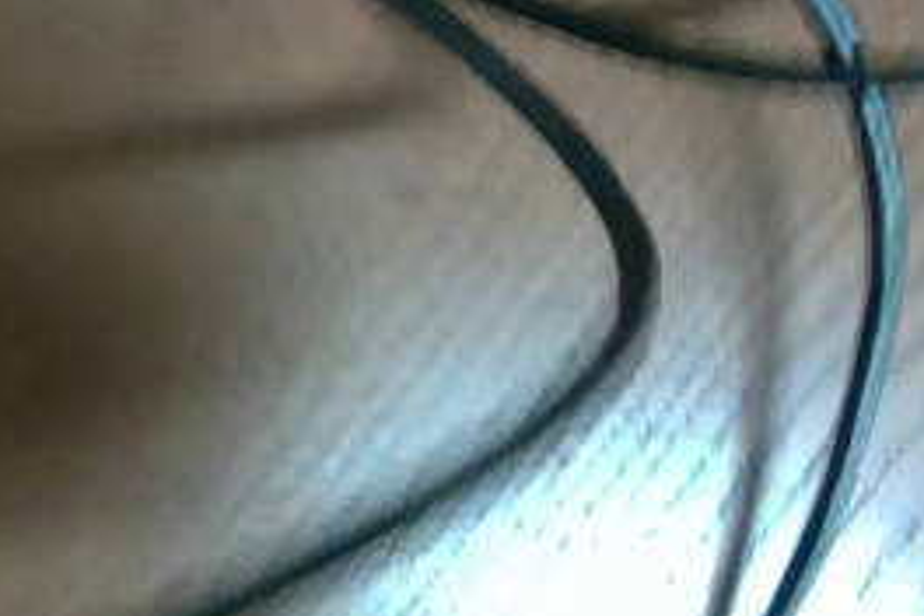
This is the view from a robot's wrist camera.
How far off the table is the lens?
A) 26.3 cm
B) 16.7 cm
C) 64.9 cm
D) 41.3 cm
B)
